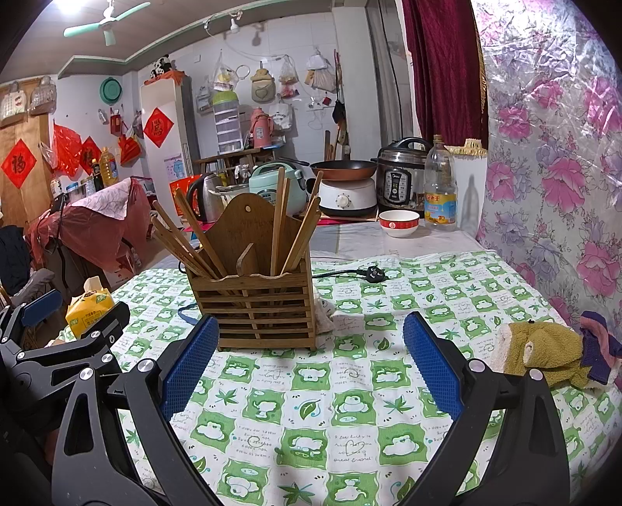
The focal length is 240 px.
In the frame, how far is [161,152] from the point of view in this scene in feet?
6.589

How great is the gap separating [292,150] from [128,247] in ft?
5.944

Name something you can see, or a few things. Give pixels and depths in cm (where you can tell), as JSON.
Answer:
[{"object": "power cord", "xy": [374, 275]}, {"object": "green-and-white checked tablecloth", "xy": [350, 420], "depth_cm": 18.8}]

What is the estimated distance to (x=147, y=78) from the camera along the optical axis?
1819mm

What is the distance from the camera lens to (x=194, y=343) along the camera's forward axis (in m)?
0.081

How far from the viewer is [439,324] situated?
0.293 meters

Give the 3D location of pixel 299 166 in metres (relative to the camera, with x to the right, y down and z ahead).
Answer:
(-0.121, -0.837, 2.318)

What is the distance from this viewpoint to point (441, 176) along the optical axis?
0.625m

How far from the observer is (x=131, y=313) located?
0.380 m

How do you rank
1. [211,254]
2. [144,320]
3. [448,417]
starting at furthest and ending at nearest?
[144,320] → [211,254] → [448,417]

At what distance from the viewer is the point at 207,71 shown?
6.167ft

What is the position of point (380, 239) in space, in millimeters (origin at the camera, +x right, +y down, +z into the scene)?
(193, -27, 653)

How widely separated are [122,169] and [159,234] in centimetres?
304.0

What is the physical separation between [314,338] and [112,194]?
5.931 feet

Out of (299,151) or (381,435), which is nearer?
(381,435)

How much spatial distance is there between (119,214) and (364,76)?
234.3 cm

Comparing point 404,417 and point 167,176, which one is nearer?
point 404,417

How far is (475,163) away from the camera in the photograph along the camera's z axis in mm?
615
